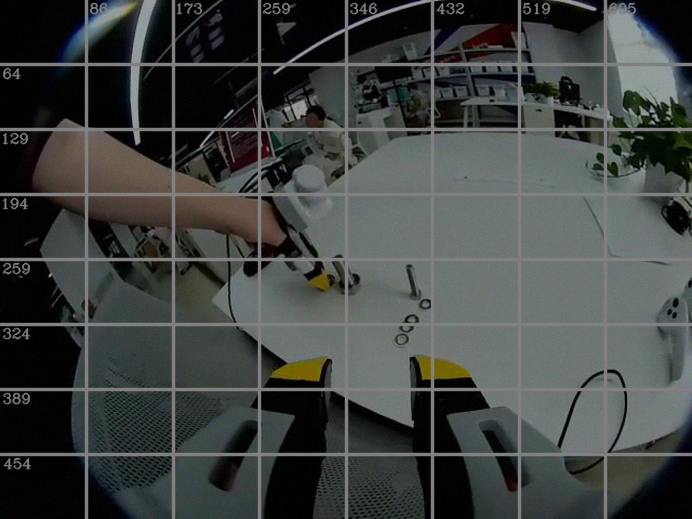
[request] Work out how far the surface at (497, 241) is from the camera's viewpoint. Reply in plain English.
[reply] 1.1 feet from the camera.
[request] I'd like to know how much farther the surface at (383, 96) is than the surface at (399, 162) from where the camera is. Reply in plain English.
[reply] The surface at (383, 96) sits 10.4 feet further back.
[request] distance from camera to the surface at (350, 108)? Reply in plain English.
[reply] The depth is 14.9 feet.
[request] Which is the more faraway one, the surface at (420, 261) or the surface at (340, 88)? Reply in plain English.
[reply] The farther one is the surface at (340, 88).
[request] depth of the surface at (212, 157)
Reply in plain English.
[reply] Approximately 13.6 feet.
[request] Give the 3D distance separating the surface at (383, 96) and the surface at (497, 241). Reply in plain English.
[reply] Just about 16.3 feet.
